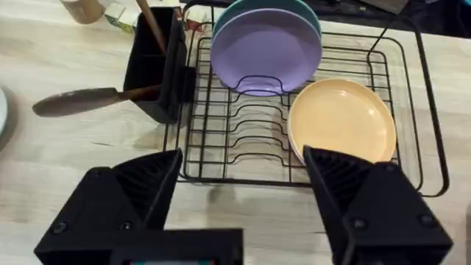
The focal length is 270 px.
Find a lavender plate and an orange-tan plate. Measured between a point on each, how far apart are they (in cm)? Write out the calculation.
Lavender plate: pixel (266, 51), depth ≈ 43.8 cm
Orange-tan plate: pixel (342, 121), depth ≈ 46.4 cm
Offset across the image ≈ 17.5 cm
Depth offset = 46.4 - 43.8 = 2.6 cm
Distance = sqrt(offset across the image^2 + depth offset^2) = sqrt(17.5^2 + 2.6^2) = 17.7 cm
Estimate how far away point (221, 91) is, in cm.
50.5
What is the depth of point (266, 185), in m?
0.442
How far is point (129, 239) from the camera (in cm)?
10.3
